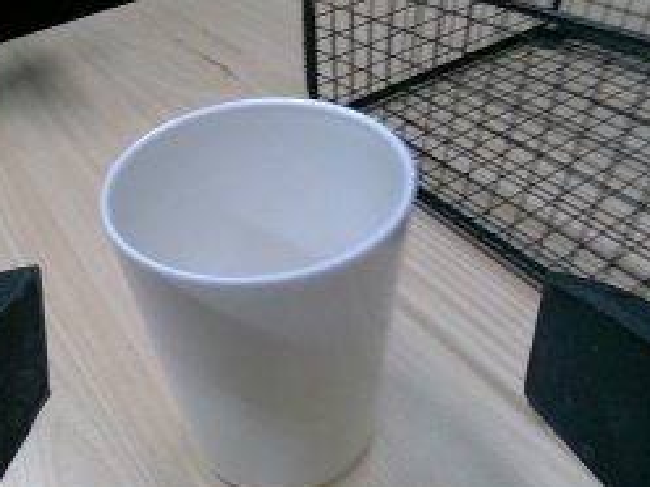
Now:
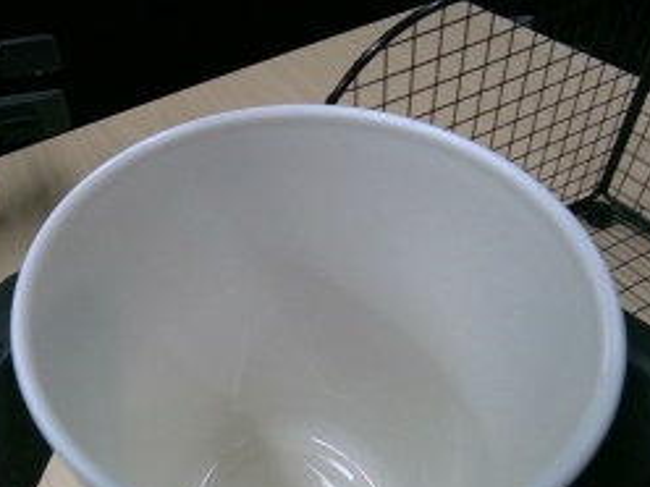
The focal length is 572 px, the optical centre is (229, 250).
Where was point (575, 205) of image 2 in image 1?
[532, 33]
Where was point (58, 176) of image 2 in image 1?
[43, 60]
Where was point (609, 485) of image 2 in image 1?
on the gripper
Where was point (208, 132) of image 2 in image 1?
moved
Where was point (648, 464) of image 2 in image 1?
on the gripper
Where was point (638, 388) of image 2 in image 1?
on the gripper
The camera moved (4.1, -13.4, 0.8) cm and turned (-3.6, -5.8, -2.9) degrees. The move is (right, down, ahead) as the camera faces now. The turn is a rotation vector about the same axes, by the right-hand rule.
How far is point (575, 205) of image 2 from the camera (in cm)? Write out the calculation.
In image 1: (532, 33)
Lens distortion: small
With the camera's turn undone = (532, 33) rotated by (3.6, 5.8, 2.9) degrees = (633, -6)
Shift in y = -6 - 205 = -211 px
Pixels from centre = -6 - 250 = -256 px
Depth = (focal length * move down - pixels from centre * move ahead) / shift = (572 * (-13.4) - (-256) * 0.8) / (-211) = (-7664.8 - (-204.8)) / (-211) = -7460 / (-211) = 35.4 cm
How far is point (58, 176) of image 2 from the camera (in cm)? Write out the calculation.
In image 1: (43, 60)
Lens distortion: small
With the camera's turn undone = (43, 60) rotated by (3.6, 5.8, 2.9) degrees = (112, 17)
Shift in y = 17 - 176 = -159 px
Pixels from centre = 17 - 250 = -233 px
Depth = (focal length * move down - pixels from centre * move ahead) / shift = (572 * (-13.4) - (-233) * 0.8) / (-159) = (-7664.8 - (-186.4)) / (-159) = -7478.4 / (-159) = 47.0 cm
